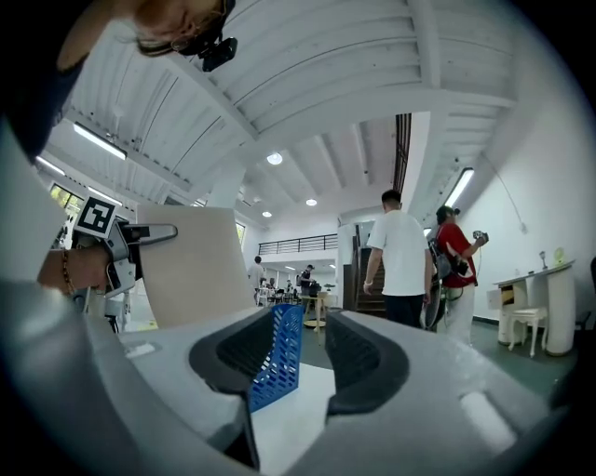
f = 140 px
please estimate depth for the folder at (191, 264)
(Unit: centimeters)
25
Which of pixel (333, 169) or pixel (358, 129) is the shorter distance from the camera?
pixel (358, 129)
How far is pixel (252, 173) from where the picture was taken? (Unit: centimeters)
622
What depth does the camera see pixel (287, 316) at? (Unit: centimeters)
43
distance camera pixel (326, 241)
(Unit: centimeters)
703
